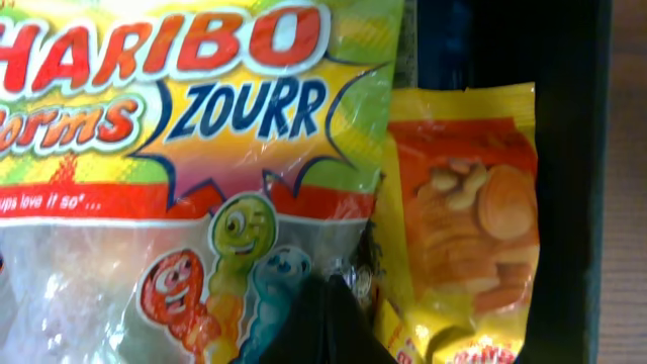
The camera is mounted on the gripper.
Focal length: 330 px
- Depth to the spot at column 607, row 275, please.
- 0.160 metres.
- In the actual world, the spot at column 394, row 301 is how far from the Haribo bag near column 152, row 152?
- 0.079 metres.
- Distance of the Haribo bag near column 152, row 152 from the lens?
- 0.081 metres.
